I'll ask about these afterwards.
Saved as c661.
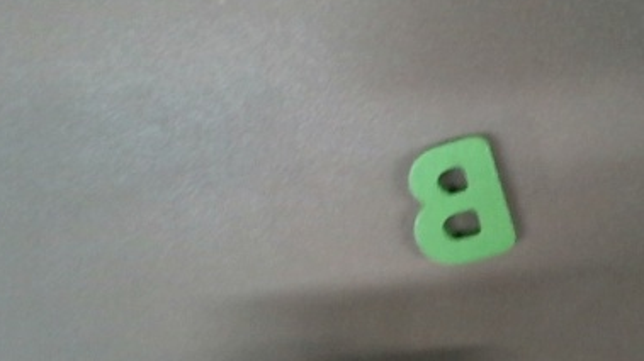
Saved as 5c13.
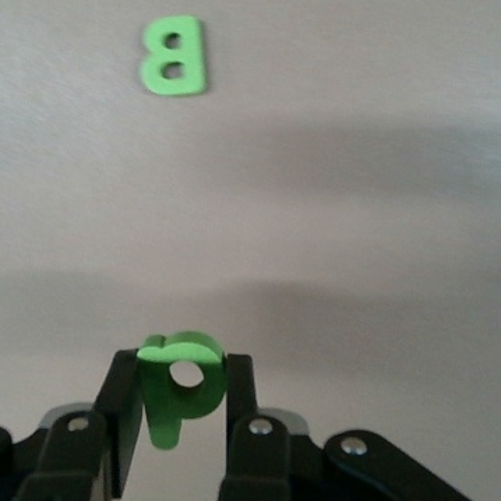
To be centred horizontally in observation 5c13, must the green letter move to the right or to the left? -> right
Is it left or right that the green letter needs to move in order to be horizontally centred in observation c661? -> left
